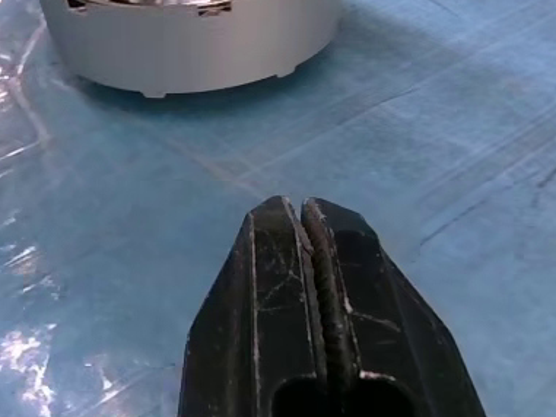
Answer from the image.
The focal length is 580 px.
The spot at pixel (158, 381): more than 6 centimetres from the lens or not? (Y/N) Y
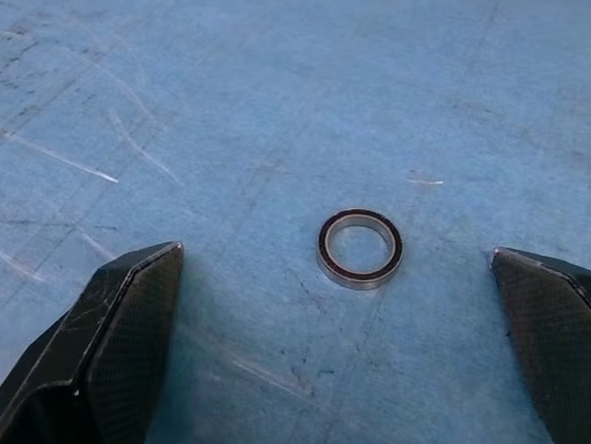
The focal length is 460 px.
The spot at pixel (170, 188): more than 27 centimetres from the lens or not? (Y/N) N
